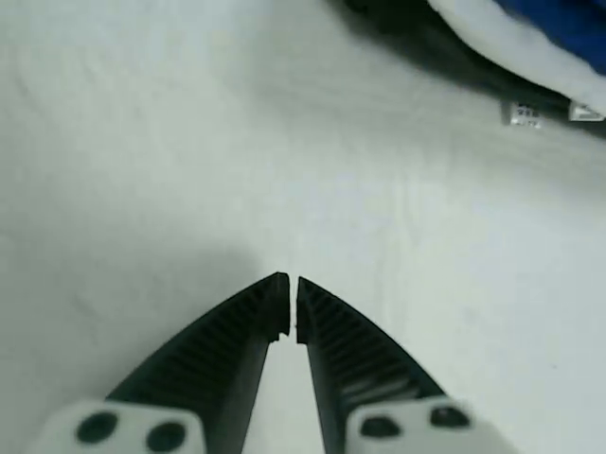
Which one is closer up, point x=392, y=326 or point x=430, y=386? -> Point x=430, y=386
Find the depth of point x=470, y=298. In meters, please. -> 0.159 m
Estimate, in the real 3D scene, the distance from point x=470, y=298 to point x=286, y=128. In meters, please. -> 0.092 m
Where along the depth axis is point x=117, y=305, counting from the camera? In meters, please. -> 0.130 m
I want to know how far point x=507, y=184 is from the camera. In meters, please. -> 0.170 m
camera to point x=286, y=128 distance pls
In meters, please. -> 0.152 m
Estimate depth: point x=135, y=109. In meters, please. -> 0.141 m
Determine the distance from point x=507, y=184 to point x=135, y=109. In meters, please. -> 0.140 m
